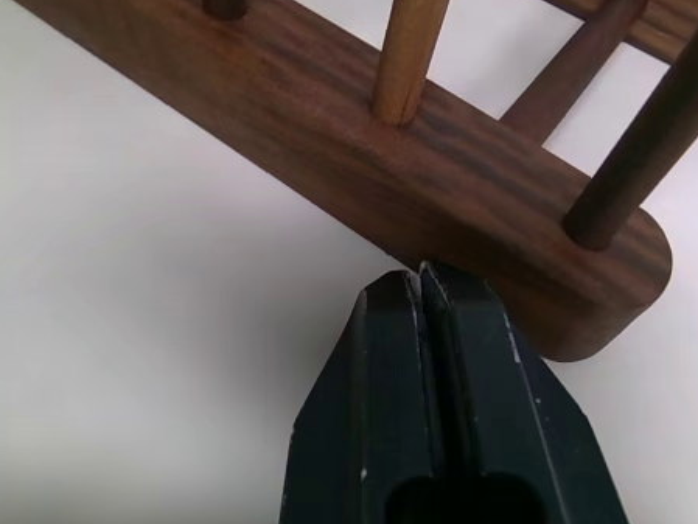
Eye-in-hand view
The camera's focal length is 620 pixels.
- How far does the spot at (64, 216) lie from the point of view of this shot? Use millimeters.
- 113 millimeters
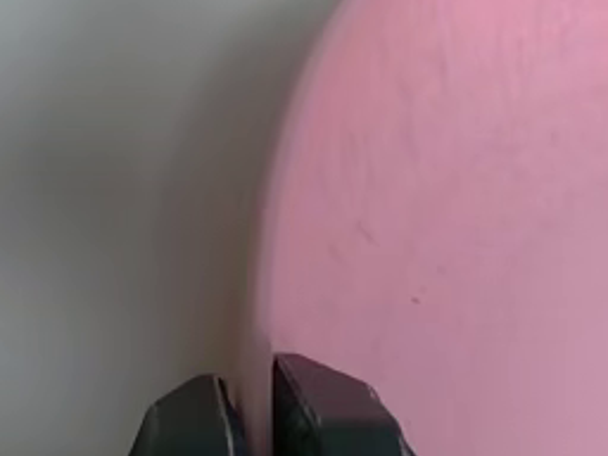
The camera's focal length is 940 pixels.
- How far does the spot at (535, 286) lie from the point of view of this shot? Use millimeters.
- 135 millimeters
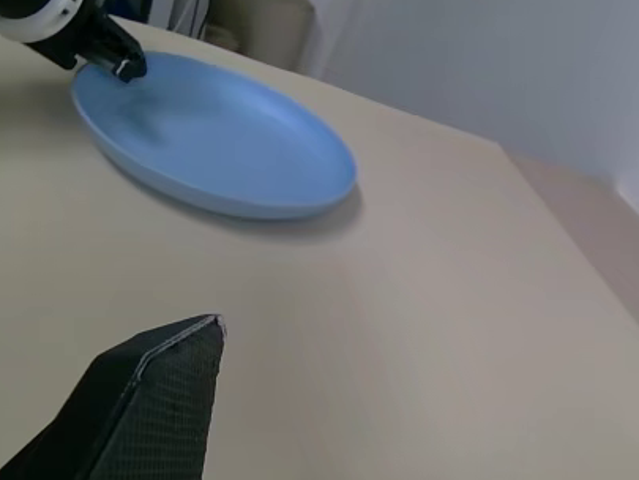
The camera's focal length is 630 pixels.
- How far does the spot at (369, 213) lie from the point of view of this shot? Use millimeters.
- 502 millimeters
